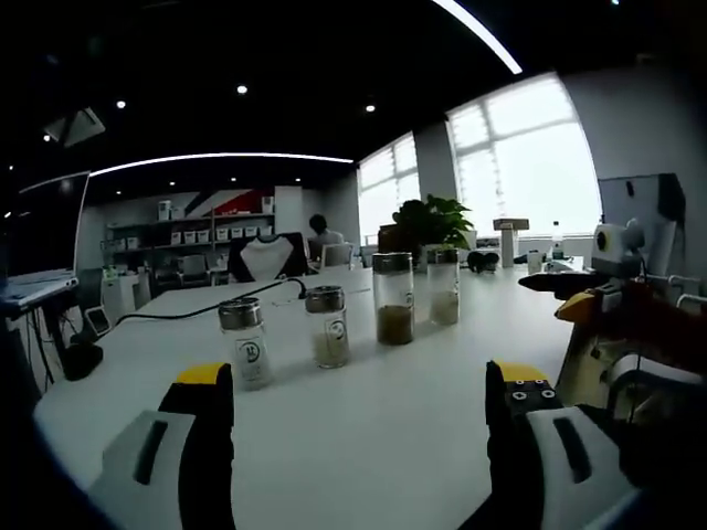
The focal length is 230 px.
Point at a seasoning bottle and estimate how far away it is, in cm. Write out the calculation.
Location: (393, 297)
Opposite edges: (375, 300), (413, 298)
Size in the image = √((413 - 375)² + (300 - 298)²) = 38 px
Actual size ≈ 5.1 cm
Distance from the camera = focal length × actual size / size in the image = 230 × 5.1 / 38 = 30.9 cm
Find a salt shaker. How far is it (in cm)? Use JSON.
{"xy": [239, 317], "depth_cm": 18.4}
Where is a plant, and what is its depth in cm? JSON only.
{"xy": [435, 221], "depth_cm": 99.3}
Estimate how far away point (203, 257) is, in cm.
373.0
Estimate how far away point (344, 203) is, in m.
4.993
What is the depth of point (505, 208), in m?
2.120
